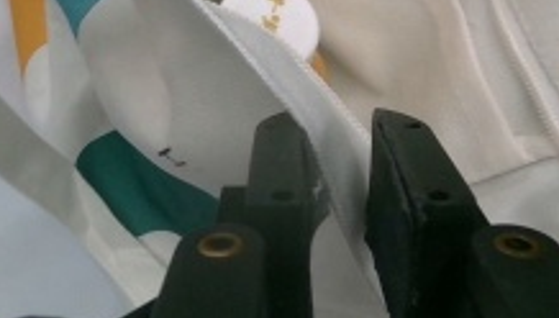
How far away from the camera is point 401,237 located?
0.083 m

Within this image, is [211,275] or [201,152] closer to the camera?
[211,275]

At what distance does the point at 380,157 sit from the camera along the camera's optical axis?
0.095 metres

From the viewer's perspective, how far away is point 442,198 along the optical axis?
80mm

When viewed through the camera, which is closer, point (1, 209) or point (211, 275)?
point (211, 275)

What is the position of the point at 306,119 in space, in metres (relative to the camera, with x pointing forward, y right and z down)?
(0.107, 0.005, -0.008)

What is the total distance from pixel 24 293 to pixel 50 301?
1.3 centimetres

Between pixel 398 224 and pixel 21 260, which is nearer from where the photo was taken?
pixel 398 224

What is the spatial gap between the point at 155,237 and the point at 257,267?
19.0 cm

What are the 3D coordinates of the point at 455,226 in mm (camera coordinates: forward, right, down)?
(77, 24, 9)

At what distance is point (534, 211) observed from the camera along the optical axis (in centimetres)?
16.9

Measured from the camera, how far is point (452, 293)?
0.265ft

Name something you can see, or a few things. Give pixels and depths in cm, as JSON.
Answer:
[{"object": "bottle cap", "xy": [280, 16], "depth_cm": 15.3}]

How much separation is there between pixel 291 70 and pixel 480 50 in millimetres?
90

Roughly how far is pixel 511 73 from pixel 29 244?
23.4 centimetres

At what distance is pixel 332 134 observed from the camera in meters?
0.109

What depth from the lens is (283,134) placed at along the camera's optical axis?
0.340 feet

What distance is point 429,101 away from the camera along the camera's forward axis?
7.23 inches
